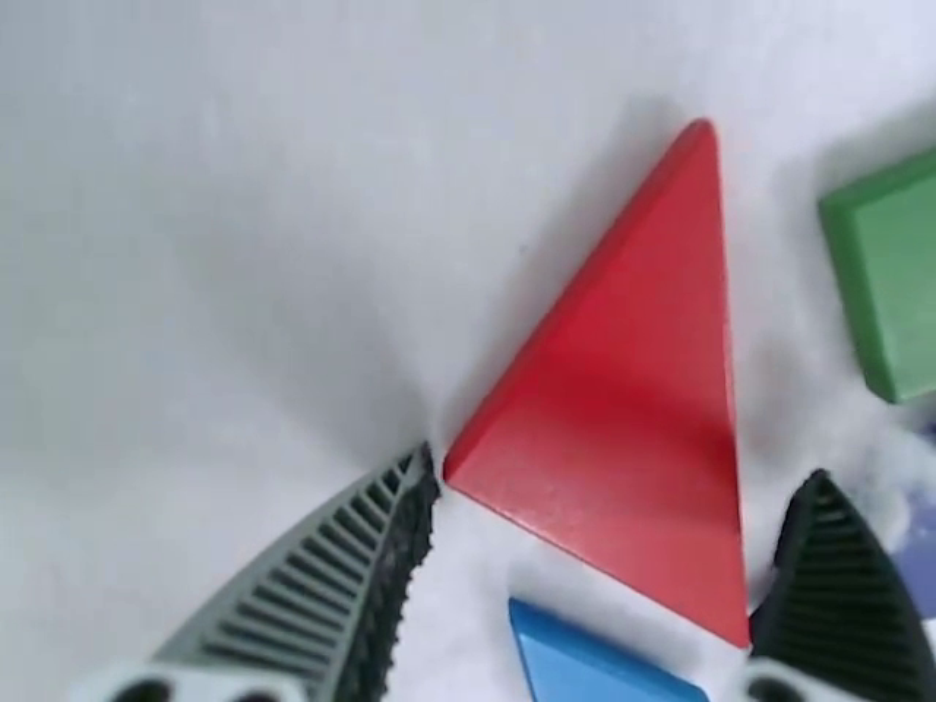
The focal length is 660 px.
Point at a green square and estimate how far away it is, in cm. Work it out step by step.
Position in the image: (892, 285)
Endpoints: (876, 170), (876, 394)
Apparent span = 394 − 170 = 224 px
Physical span ≈ 3.6 cm
Distance from the camera = focal length × physical span ÷ apparent span = 660 × 3.6 ÷ 224 = 10.6 cm
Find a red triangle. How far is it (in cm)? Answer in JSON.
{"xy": [622, 424], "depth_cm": 10.8}
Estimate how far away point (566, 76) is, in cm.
9.6
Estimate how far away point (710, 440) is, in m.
0.109
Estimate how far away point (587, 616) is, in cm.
13.0
